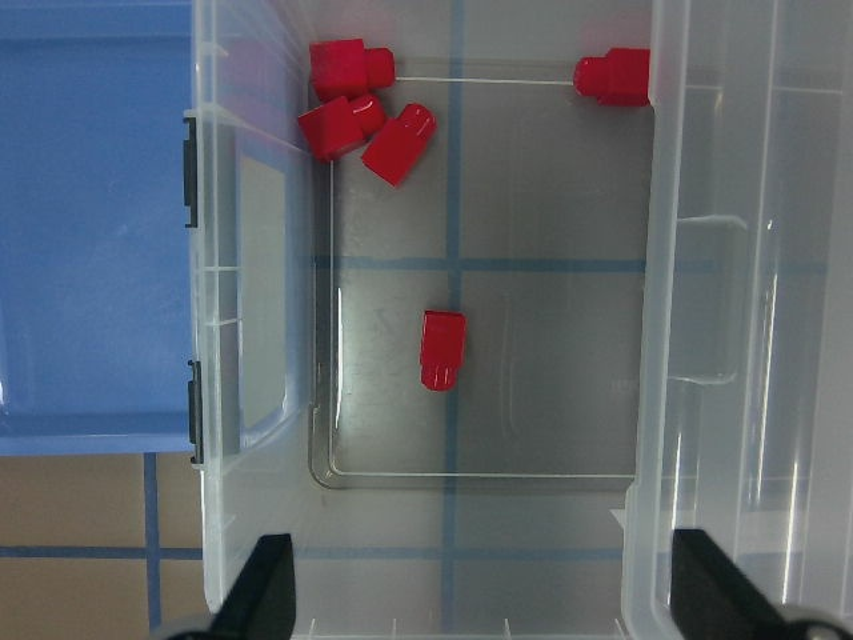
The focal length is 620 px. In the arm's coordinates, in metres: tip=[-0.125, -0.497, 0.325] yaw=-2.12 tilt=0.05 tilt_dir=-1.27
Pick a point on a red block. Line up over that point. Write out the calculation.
Red block: at (443, 340)
Spot straight below the gripper: (436, 372)
Gap right in the image ≈ 0.005 m
Gap up in the image ≈ 0.024 m
Image right, in the arm's axes = (cos(yaw), sin(yaw)) = (cos(-2.12), sin(-2.12)) = (-0.522, -0.853)
Image up, in the arm's axes = (-sin(yaw), cos(yaw)) = (0.853, -0.522)
Move = gap right × image right + gap up × image up = 0.005 × (-0.522, -0.853) + 0.024 × (0.853, -0.522) = (0.018, -0.017) m
New position = tip + move = (-0.125, -0.497) + (0.018, -0.017) = (-0.107, -0.514) m
Length of the move = √(0.018² + (-0.017)²) = 0.025 m
Lined up before moving (within 0.02 m)? 0.025 ≥ 0.02, so no
